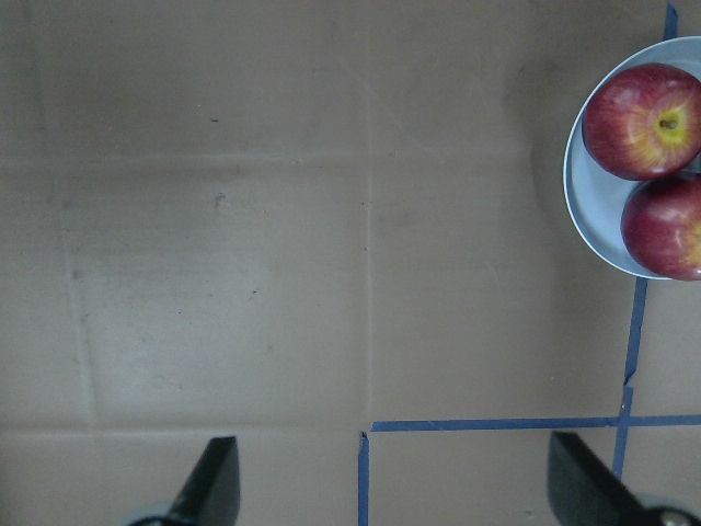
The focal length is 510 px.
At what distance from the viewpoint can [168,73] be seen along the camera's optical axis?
38.8 cm

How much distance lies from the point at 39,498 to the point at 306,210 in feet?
1.222

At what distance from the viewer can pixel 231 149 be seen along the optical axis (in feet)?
1.319

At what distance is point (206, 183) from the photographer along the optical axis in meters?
0.407

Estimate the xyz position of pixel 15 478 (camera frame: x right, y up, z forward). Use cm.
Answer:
(-31.7, -20.4, 46.7)

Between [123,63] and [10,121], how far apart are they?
0.102 metres

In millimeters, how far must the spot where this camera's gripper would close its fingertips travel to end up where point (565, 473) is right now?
52

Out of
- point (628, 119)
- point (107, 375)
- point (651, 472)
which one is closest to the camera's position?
point (628, 119)

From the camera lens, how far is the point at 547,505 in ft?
1.569

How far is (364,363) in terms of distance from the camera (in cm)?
44.4

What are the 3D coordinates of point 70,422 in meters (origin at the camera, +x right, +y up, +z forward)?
(-0.257, -0.146, 0.453)

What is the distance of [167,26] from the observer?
0.381 metres

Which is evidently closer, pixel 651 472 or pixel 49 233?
pixel 49 233

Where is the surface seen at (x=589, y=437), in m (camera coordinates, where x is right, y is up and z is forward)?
(0.213, -0.163, 0.463)

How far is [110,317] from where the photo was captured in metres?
0.430

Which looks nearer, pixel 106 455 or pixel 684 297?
pixel 684 297

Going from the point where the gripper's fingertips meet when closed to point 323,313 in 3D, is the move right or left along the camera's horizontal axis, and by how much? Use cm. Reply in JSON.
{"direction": "left", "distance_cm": 4.0}

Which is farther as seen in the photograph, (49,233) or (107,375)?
(107,375)

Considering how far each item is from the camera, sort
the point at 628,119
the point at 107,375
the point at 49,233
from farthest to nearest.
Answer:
1. the point at 107,375
2. the point at 49,233
3. the point at 628,119

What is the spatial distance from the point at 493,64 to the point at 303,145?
159mm

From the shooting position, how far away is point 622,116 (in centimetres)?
33.6

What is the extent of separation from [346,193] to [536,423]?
0.269 metres

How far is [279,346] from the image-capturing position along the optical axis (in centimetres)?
44.0

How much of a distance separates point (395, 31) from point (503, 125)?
0.110 m

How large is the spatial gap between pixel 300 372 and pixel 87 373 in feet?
0.612

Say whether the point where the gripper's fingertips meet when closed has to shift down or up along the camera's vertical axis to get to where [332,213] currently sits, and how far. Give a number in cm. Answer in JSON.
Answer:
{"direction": "up", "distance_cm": 9.8}

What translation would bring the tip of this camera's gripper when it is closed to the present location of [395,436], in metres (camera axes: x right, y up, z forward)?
(0.024, -0.101, 0.301)
